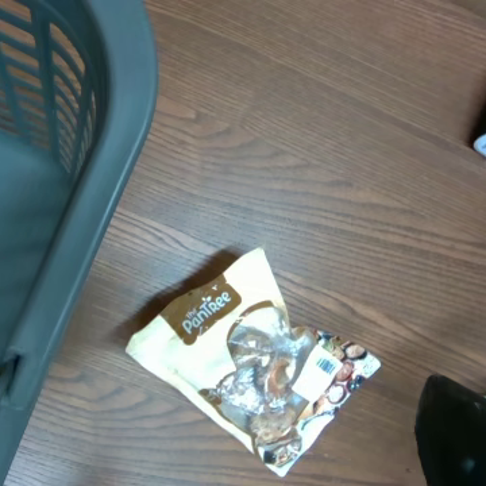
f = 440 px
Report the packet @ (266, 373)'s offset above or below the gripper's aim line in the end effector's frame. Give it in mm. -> 220 mm down
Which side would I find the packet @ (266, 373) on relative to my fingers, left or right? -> right
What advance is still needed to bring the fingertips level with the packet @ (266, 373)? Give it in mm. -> 249 mm
